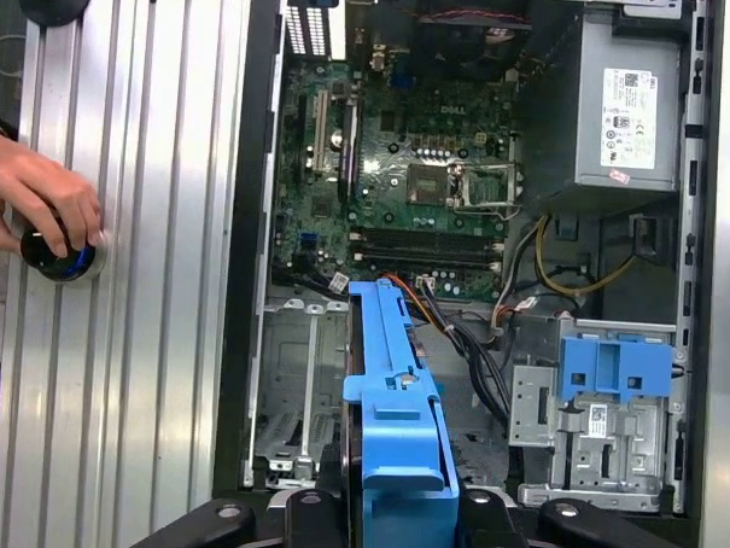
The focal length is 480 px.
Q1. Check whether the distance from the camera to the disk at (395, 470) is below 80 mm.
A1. No

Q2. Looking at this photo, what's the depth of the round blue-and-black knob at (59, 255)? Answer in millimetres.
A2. 455 mm

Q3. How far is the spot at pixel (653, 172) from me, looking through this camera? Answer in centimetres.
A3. 37.5 cm

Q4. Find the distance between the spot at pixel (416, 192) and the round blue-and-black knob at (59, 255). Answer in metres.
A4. 0.361 m

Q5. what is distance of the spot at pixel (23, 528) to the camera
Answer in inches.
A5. 19.6 in

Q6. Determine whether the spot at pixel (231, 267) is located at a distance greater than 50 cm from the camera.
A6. No

